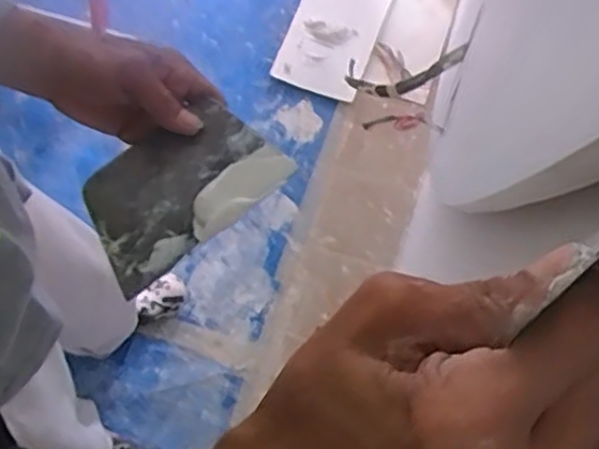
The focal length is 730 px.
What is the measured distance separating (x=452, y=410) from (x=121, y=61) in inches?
14.73

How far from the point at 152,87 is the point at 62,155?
4.103 ft

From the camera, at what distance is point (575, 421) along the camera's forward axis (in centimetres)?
19.5

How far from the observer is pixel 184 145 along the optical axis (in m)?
0.518

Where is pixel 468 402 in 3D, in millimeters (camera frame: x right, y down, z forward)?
(43, 45, 183)

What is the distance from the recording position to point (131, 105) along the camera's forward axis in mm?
503

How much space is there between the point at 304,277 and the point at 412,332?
1.380 metres

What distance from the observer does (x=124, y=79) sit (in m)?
0.490

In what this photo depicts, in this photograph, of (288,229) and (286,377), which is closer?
(286,377)

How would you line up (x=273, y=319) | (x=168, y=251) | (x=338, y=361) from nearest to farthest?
(x=338, y=361) < (x=168, y=251) < (x=273, y=319)

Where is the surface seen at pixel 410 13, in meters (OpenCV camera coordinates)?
(0.292, -0.554, 1.907)

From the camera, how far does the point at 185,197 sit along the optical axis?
1.655 ft

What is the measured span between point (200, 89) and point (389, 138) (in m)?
1.240

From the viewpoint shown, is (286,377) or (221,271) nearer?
(286,377)

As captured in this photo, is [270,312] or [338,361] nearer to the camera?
[338,361]

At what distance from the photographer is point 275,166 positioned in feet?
1.645

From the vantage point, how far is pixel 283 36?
6.078 ft

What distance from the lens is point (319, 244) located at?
1.622 m

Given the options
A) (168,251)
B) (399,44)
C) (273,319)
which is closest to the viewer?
(168,251)

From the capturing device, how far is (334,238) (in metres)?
1.629

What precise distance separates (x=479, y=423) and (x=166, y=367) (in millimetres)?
1371

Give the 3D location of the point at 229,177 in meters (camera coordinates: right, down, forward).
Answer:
(-0.048, -0.032, 0.498)

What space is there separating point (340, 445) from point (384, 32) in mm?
1753
